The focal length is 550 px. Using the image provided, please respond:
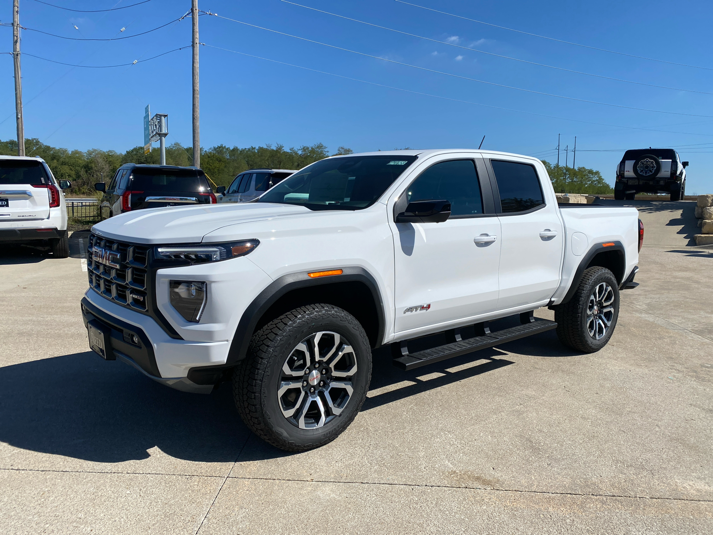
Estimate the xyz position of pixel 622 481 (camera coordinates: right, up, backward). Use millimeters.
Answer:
(1491, -1201, -3062)

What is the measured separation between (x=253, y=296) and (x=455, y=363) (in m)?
2.65

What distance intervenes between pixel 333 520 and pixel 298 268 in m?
1.34

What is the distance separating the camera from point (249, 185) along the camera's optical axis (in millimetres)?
13844

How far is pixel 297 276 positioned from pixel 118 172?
1030 cm

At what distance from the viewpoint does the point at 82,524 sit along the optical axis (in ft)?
8.48

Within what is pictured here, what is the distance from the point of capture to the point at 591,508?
9.21 feet

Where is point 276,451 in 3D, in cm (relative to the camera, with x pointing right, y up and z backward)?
(-49, -114, -338)

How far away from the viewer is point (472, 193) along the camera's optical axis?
436 cm

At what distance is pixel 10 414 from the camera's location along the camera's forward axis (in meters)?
3.76

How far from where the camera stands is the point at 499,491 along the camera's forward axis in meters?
2.95

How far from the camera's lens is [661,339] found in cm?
601

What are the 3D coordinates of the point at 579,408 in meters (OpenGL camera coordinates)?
(1.67, -1.05, -4.08)

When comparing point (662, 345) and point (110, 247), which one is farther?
point (662, 345)

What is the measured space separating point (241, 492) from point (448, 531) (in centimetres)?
109

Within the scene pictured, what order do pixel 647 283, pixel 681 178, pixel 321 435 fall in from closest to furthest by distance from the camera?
pixel 321 435
pixel 647 283
pixel 681 178

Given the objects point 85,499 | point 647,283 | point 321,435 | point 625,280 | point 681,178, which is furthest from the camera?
point 681,178

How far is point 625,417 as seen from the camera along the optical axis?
12.8 feet

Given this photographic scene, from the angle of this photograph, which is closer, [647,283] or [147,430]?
[147,430]

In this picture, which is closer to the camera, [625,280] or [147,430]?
[147,430]

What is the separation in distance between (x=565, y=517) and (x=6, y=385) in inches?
160

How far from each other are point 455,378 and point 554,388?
0.80 metres

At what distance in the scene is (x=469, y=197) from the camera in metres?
4.33
